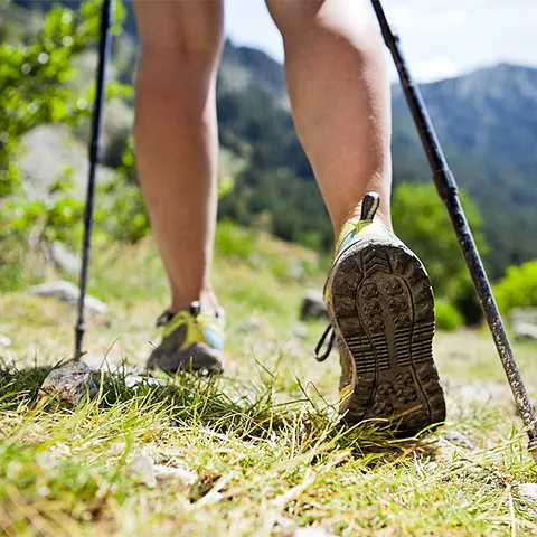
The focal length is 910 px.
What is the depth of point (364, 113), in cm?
114.5
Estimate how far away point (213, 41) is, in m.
1.33
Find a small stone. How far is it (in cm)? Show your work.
Position in the image: (69, 295)
Edges: (34, 285), (107, 309)
Span in pixels = √((107 − 34)² + (309 − 285)²) = 77 px
True span ≈ 18.4 cm
Distance from the camera = focal length × true span ÷ span in pixels = 910 × 18.4 ÷ 77 = 217.5 cm
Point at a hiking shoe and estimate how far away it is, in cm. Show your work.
Position in the image: (383, 327)
Edges: (365, 197), (401, 432)
Span in pixels = √((401 − 365)² + (432 − 197)²) = 238 px
True span ≈ 28.4 cm
Distance from the camera = focal length × true span ÷ span in pixels = 910 × 28.4 ÷ 238 = 108.6 cm
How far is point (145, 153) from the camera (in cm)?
132.8
